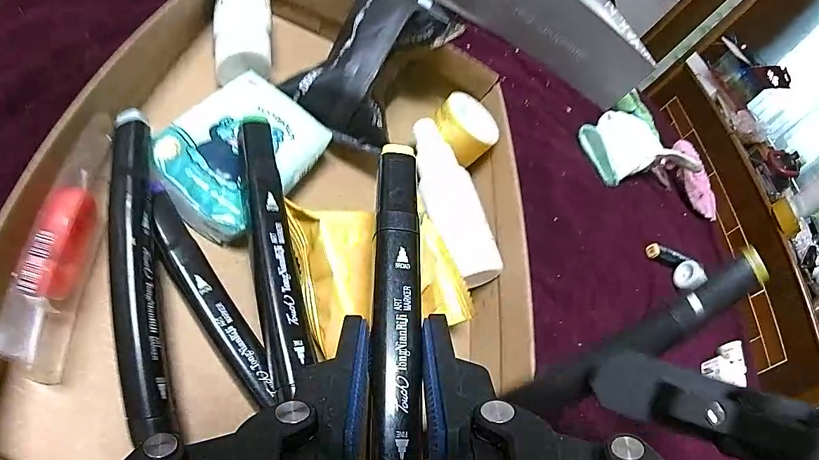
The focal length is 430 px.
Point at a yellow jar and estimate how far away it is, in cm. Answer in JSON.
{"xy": [469, 126], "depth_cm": 24.0}
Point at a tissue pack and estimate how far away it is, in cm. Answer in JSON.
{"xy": [241, 147], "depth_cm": 15.9}
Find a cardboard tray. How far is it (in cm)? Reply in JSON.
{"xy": [518, 238], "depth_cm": 21.3}
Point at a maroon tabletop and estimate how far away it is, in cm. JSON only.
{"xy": [599, 252], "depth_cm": 32.0}
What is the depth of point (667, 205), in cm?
48.0
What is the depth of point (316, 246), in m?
0.150
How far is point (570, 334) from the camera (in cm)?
25.2
